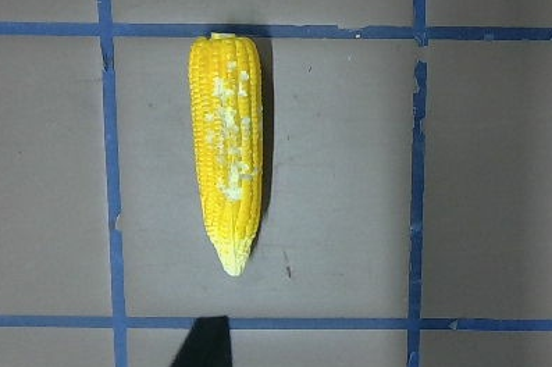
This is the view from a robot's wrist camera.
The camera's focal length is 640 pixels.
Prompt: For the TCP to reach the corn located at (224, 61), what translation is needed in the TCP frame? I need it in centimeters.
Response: 11.7 cm left, 5.0 cm up and 29.4 cm forward

